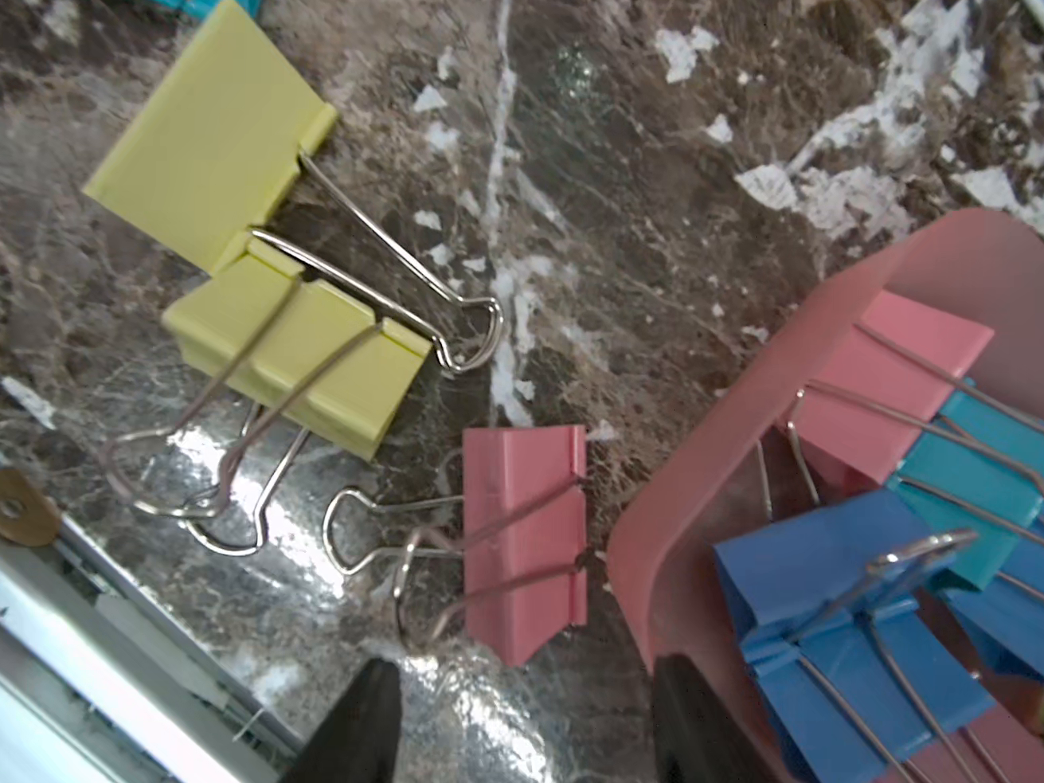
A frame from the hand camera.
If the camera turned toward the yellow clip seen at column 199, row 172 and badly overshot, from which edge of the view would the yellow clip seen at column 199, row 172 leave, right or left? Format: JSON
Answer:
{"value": "right"}
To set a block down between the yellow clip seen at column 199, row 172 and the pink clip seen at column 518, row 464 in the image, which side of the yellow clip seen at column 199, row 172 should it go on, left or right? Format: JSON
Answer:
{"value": "right"}
